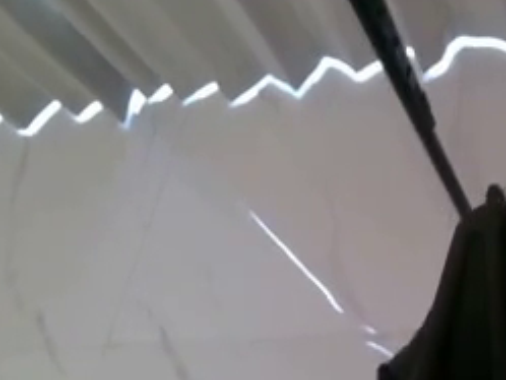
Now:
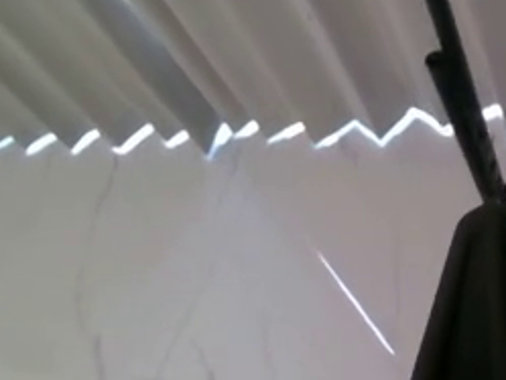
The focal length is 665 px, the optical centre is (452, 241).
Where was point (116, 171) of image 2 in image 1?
[28, 153]
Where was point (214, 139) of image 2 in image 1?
[128, 107]
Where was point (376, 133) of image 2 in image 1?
[292, 85]
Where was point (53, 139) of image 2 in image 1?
out of view
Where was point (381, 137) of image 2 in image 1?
[297, 88]
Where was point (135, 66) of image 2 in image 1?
[34, 39]
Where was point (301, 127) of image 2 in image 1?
[215, 86]
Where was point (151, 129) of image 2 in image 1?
[58, 105]
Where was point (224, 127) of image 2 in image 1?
[137, 93]
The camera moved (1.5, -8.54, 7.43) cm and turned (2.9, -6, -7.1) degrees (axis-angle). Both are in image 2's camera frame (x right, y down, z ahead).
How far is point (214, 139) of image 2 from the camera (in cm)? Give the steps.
In image 1: (128, 107)
Lens distortion: small
Without the rotation = (128, 107) rotated by (-2.9, 6, 7.1) degrees = (229, 114)
Disparity in y = 114 - 139 = -25 px
Pixels from centre = 114 - 241 = -127 px
Depth = (focal length · move down - pixels from centre · move ahead) / disparity = (665 · (-8.54) - (-127) · 7.43) / (-25) = (-5679.1 - (-943.61)) / (-25) = -4735.49 / (-25) = 189.4 cm
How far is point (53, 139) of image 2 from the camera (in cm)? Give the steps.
In image 1: out of view, so can't triangulate
Depth ≈ 211.0 cm
